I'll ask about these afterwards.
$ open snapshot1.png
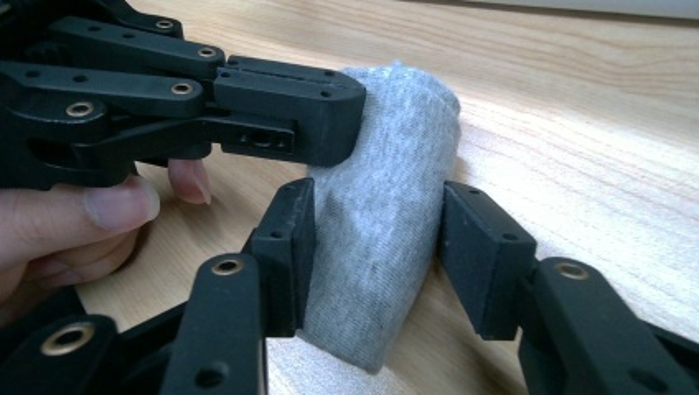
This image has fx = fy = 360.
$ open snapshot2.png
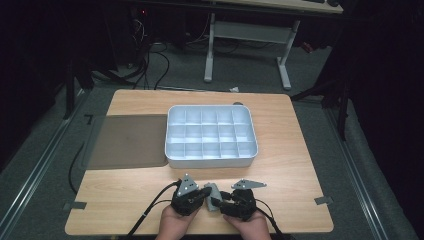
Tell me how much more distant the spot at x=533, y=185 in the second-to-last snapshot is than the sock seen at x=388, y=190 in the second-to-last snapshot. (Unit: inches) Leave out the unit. 1.0
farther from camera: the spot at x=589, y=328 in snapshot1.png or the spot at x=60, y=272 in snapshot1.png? spot at x=60, y=272 in snapshot1.png
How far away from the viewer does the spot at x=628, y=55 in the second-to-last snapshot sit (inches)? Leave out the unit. 4.8
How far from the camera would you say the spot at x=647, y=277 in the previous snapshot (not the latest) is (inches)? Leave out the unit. 3.5
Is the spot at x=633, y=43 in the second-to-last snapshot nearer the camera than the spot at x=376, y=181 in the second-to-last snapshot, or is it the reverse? spot at x=376, y=181 in the second-to-last snapshot
